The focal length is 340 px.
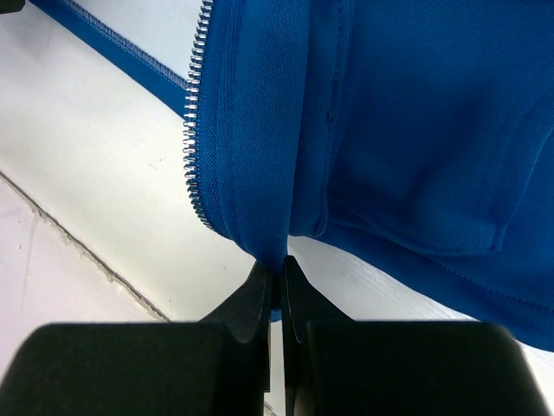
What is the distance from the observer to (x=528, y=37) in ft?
0.424

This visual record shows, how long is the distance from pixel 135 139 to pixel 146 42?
0.228 feet

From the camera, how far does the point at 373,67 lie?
15.4 cm

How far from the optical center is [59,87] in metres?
0.282

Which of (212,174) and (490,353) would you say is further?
(212,174)

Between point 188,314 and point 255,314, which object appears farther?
point 188,314

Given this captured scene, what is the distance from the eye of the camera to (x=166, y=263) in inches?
10.81

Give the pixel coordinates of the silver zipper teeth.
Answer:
(191, 131)

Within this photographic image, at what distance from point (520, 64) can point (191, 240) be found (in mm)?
220

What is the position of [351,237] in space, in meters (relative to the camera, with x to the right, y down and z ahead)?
(0.037, 0.014, 0.186)

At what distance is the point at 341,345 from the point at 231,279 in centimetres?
22.5

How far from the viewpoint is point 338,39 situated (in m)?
0.142

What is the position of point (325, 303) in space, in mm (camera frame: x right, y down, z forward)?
(11, 24, 90)

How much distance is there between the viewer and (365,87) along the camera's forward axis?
0.157 m

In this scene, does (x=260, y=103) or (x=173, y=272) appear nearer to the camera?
(x=260, y=103)

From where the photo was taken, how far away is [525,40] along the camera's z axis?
13.0cm

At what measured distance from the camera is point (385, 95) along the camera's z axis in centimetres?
15.6

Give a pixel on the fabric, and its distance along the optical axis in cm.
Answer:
(277, 264), 12.3 cm

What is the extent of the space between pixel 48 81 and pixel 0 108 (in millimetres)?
80
